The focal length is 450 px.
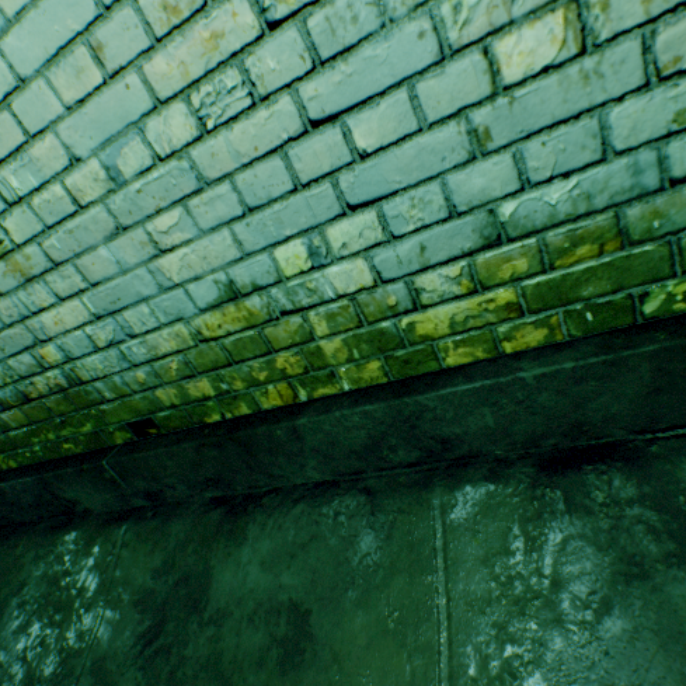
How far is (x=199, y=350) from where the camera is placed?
56.4 inches

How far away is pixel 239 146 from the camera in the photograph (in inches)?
42.1

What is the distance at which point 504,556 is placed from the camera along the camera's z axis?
0.97 metres

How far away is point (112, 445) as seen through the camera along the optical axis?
72.5 inches

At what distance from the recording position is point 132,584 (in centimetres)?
156

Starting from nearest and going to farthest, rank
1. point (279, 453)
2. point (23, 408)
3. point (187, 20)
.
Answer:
point (187, 20) → point (279, 453) → point (23, 408)

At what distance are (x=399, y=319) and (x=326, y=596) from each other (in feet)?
2.48

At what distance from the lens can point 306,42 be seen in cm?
92

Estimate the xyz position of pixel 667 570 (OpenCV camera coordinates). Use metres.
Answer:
(0.63, 0.44, 0.80)

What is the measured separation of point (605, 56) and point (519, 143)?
18 centimetres

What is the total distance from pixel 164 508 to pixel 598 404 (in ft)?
4.98

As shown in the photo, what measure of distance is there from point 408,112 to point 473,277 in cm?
37

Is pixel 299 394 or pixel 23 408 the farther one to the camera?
pixel 23 408

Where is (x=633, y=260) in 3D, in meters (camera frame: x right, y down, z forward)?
(0.61, -0.17, 0.91)

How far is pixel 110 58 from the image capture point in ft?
3.50

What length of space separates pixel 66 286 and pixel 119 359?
27 centimetres

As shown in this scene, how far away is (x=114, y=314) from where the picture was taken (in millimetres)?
1471

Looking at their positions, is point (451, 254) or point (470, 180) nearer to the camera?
point (470, 180)

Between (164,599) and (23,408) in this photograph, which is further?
(23,408)

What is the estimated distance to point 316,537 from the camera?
1257 millimetres

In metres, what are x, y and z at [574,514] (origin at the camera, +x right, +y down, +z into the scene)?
(0.51, 0.38, 0.93)

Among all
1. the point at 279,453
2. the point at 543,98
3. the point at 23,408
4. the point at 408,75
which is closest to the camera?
the point at 543,98

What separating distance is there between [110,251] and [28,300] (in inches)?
17.2
